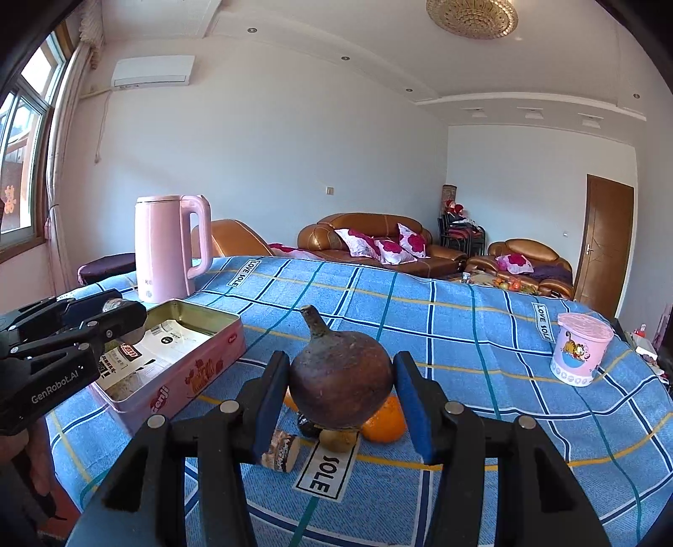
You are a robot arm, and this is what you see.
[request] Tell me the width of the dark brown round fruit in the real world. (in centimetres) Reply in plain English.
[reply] Around 4.4 cm across.
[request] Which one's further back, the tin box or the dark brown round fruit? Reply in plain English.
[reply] The tin box sits farther back.
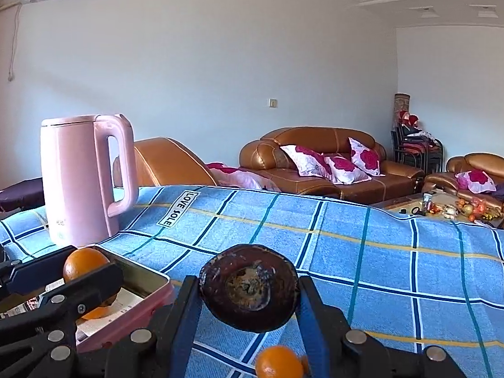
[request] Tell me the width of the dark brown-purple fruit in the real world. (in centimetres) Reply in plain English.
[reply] Around 4.1 cm across.
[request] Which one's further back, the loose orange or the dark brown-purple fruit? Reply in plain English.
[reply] The loose orange sits farther back.
